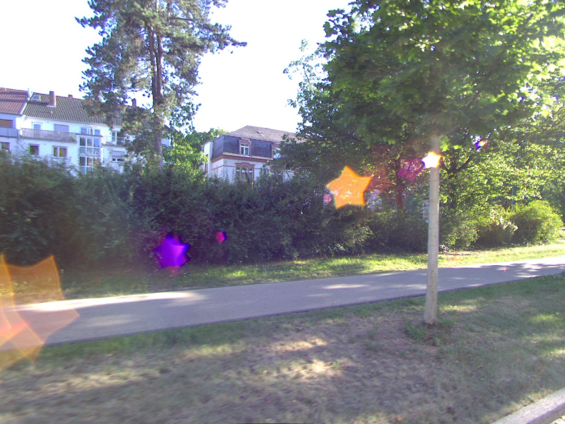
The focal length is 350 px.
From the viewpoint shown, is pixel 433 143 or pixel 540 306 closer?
pixel 433 143

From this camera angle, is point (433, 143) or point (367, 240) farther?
point (367, 240)

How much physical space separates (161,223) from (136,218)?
535 millimetres

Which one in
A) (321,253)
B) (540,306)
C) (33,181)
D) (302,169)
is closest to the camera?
(540,306)

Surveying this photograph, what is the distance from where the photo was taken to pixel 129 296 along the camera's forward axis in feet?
22.2

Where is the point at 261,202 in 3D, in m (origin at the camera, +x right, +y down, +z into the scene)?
(-0.59, -0.26, 9.84)

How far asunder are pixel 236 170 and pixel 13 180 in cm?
4643

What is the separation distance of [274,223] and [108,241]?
161 inches

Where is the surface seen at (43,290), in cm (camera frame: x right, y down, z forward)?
(-454, 143, 648)

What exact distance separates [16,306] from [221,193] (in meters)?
4.61

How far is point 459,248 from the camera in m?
13.8

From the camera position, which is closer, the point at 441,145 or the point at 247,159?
the point at 441,145

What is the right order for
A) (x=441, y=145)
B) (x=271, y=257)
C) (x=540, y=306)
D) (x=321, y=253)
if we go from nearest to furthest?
(x=441, y=145)
(x=540, y=306)
(x=271, y=257)
(x=321, y=253)

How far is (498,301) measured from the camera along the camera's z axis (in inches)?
264

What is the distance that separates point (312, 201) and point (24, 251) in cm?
673

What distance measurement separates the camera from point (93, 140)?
143 ft

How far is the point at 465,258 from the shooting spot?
12620 millimetres

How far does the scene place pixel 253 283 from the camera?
26.3 feet

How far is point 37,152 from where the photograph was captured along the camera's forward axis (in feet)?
135

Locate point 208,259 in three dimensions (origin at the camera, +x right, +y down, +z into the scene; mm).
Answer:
(-1745, 1066, 8154)

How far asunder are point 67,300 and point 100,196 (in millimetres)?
2631

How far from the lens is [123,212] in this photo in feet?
24.6

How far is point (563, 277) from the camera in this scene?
896cm
